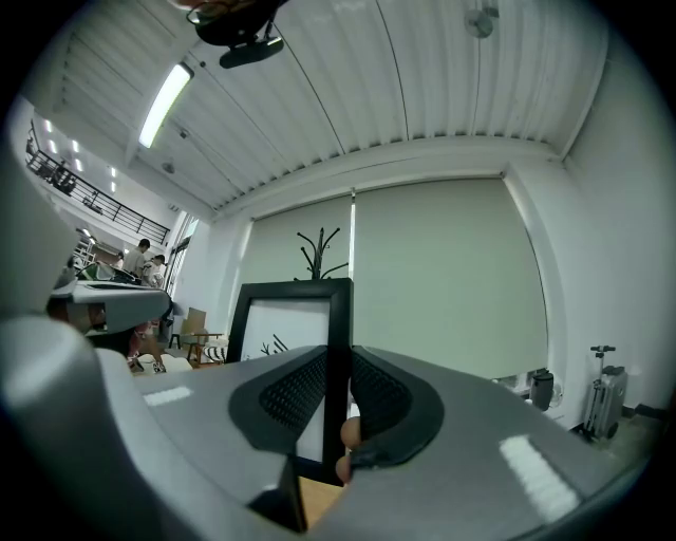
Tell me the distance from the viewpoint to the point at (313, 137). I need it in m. 1.39 m
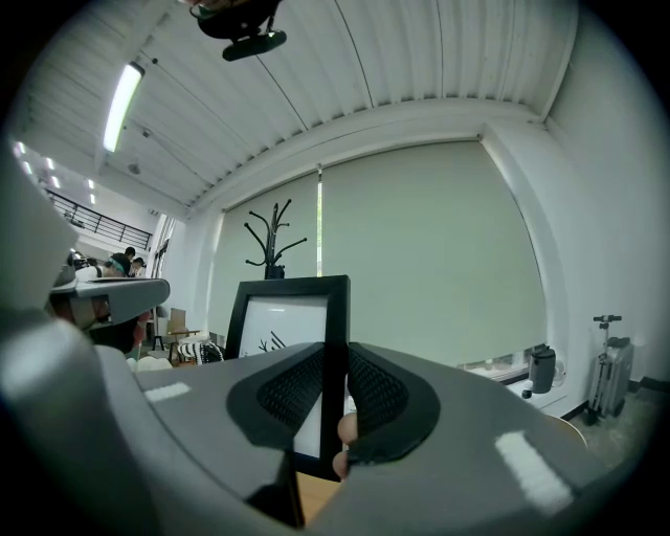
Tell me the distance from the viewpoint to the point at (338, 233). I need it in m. 1.28 m
